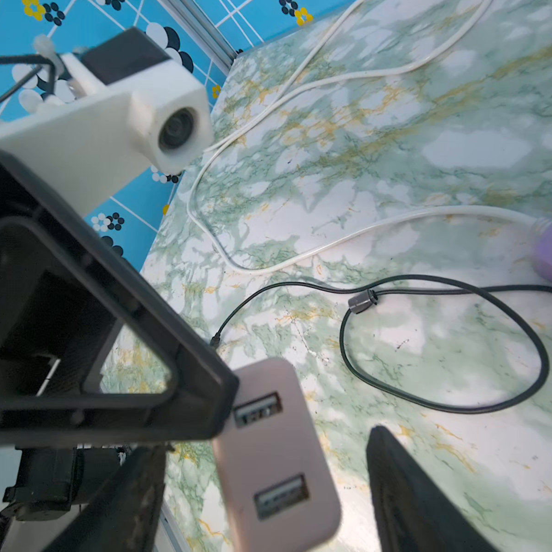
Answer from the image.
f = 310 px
In a straight line, how far is the pink charger at 276,484 from the fingertips? 2.6 cm
